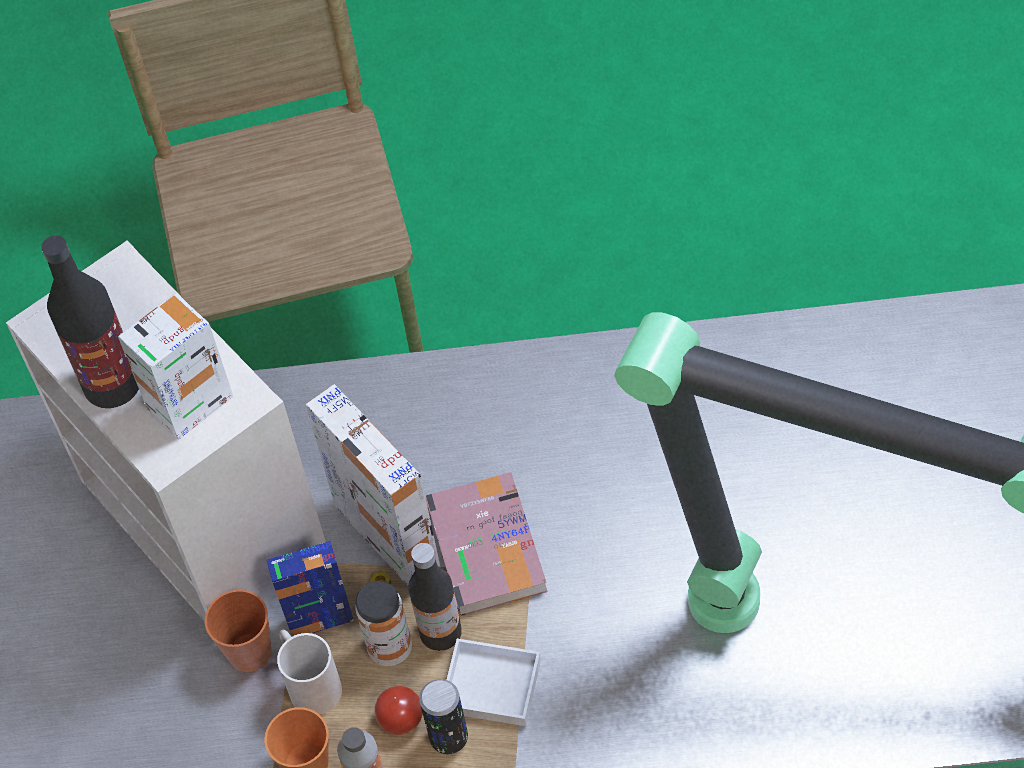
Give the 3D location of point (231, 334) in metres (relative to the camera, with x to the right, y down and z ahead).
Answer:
(-0.584, -0.103, 4.507)

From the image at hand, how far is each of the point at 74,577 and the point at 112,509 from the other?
0.12 meters

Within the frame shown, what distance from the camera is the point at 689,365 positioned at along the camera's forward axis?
8.448 feet

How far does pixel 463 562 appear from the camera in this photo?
3.08 meters

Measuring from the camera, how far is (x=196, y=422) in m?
2.77

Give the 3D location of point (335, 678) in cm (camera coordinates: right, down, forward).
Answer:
(-24.1, 40.3, 296.2)

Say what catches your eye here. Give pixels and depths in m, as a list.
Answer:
- bottle (433, 601): 2.915 m

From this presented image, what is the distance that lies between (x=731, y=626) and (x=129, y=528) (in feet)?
2.91

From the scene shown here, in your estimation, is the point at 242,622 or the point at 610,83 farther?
the point at 610,83

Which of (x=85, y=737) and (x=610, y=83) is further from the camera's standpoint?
(x=610, y=83)

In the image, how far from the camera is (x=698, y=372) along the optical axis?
8.451 ft

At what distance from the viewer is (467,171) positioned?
469.6 cm

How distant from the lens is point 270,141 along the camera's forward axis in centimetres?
418.4

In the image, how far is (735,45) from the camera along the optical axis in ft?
15.86

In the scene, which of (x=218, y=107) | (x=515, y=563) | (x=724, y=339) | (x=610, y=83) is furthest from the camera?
(x=610, y=83)

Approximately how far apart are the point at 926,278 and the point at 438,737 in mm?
1947

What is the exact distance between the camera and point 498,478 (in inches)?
123.88

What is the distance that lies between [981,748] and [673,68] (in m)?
2.27
